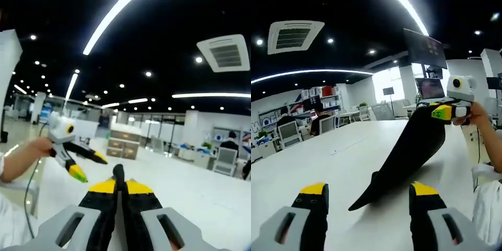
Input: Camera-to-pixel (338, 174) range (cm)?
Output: 33
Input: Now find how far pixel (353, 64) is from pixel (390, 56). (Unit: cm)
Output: 159
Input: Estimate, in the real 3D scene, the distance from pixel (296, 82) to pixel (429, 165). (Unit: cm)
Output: 544
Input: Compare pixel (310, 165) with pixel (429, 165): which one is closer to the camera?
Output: pixel (429, 165)
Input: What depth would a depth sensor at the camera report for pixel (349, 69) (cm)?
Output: 457
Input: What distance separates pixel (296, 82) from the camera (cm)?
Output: 369
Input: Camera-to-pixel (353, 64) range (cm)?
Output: 418
